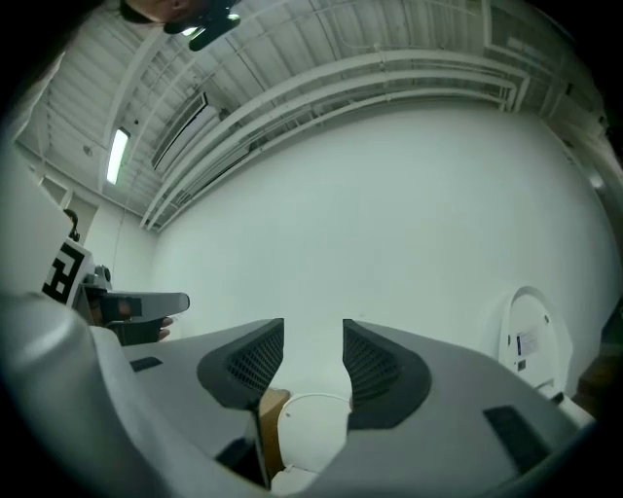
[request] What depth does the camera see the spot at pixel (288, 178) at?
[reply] 109.1 centimeters.
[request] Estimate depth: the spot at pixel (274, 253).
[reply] 87.9 centimeters.
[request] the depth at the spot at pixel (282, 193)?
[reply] 105.1 centimeters.
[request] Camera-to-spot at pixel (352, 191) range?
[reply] 81.3 centimeters.
